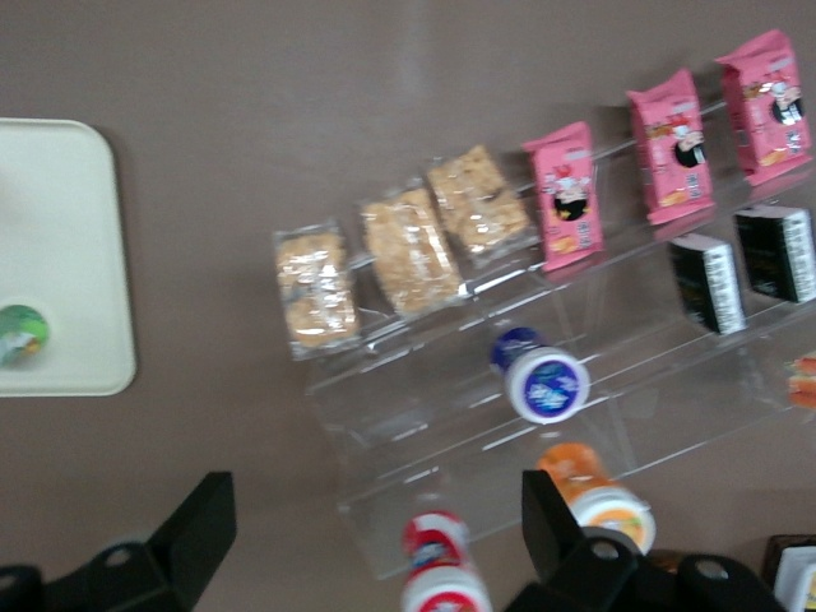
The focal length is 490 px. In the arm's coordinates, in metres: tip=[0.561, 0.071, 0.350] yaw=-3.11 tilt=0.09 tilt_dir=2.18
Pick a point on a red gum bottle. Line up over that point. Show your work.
Red gum bottle: at (440, 580)
Spot straight below the gripper: (388, 295)
Gap right in the picture ~ 0.031 m
Gap up in the picture ~ -0.158 m
Picture right, in the arm's axes = (cos(yaw), sin(yaw)) = (cos(-3.11), sin(-3.11)) = (-1.000, -0.032)
Picture up, in the arm's axes = (-sin(yaw), cos(yaw)) = (0.032, -1.000)
Move = gap right * picture right + gap up * picture up = 0.031 * (-1.000, -0.032) + (-0.158) * (0.032, -1.000) = (-0.036, 0.157) m
Goal = tip + move = (0.561, 0.071) + (-0.036, 0.157) = (0.525, 0.228) m
Length of the move = sqrt((-0.036)**2 + 0.157**2) = 0.161 m
Lined up before moving (within 0.02 m)? 0.161 >= 0.02, so no
